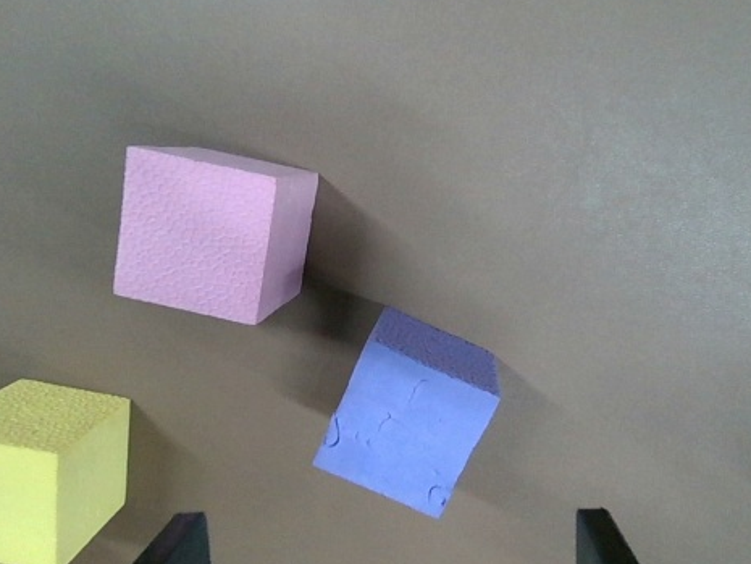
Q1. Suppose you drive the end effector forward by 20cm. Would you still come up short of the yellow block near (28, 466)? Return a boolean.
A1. False

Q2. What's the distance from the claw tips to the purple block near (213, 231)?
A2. 13.4cm.

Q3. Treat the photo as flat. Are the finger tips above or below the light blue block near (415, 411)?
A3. Below.

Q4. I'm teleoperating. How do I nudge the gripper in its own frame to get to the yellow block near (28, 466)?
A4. Left 16.6cm, down 2.9cm, forward 10.6cm.

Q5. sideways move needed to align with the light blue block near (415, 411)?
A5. Right 0.4cm.

